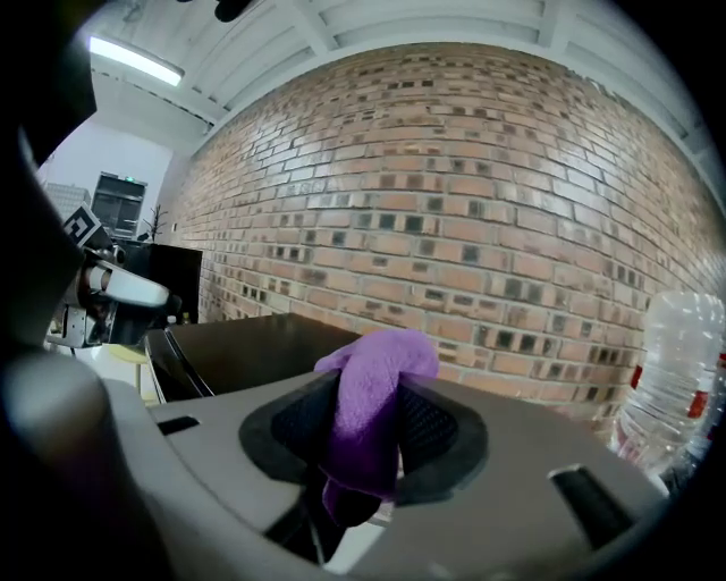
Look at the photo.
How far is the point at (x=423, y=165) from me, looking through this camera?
I'd estimate 0.406 metres.

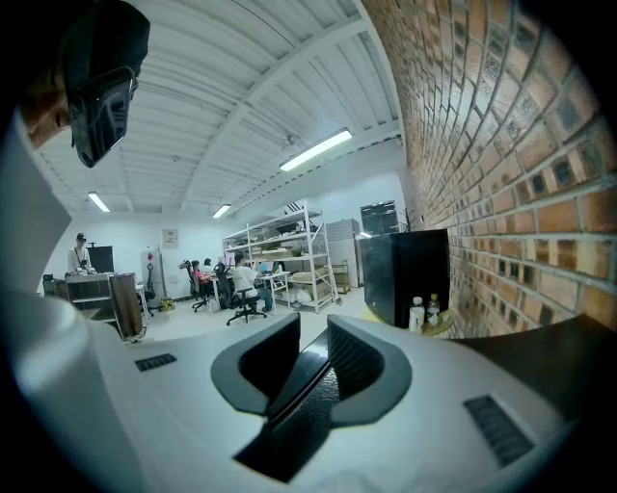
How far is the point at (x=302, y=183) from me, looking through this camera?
I'd estimate 3.316 metres.

